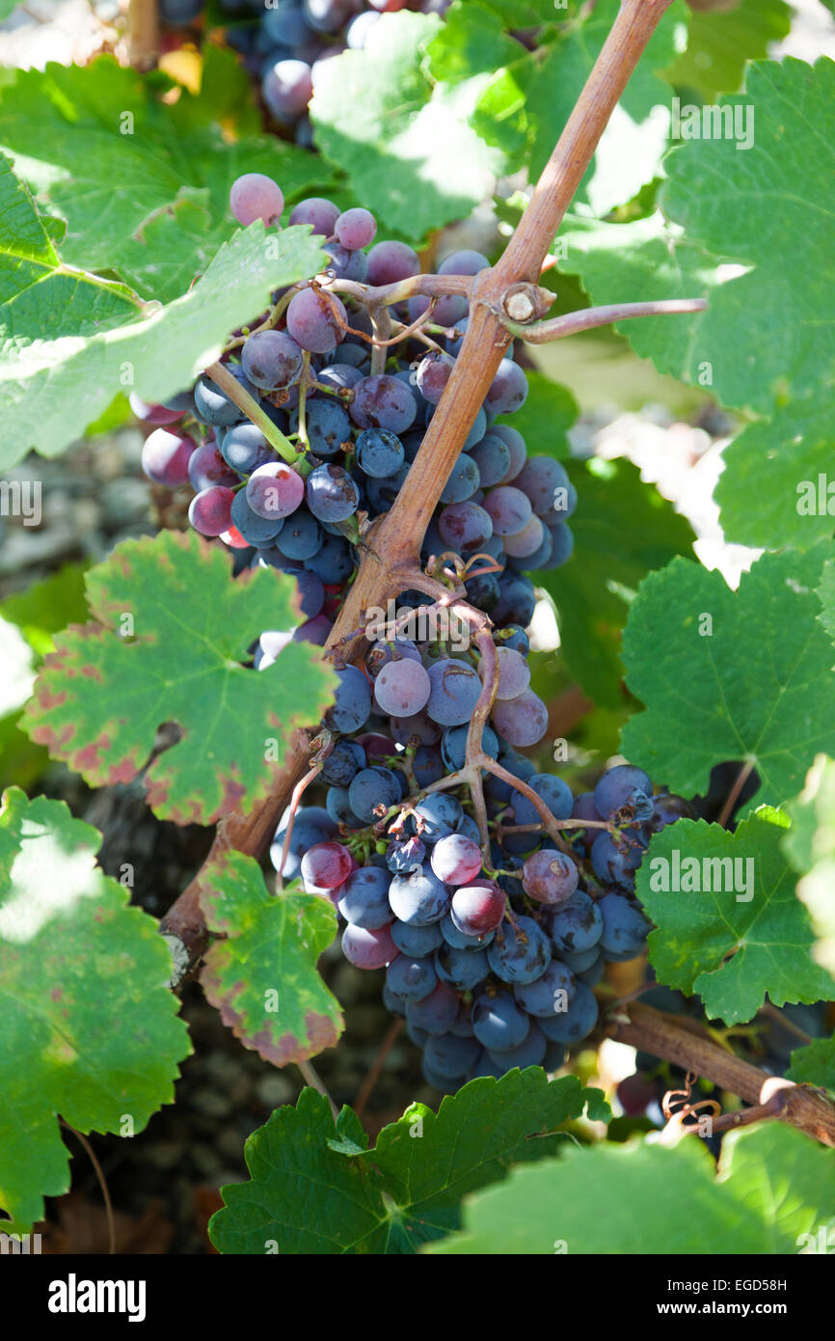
1. Estimate the distance that separates the leaf with red edge at 178,679 and the green leaf at 390,1171.
~14.6 cm
2. Depth of the leaf with red edge at 178,679 from the viewer?
~35.9 cm
3. how long the green leaf at 390,1171 in real life
~10.9 cm
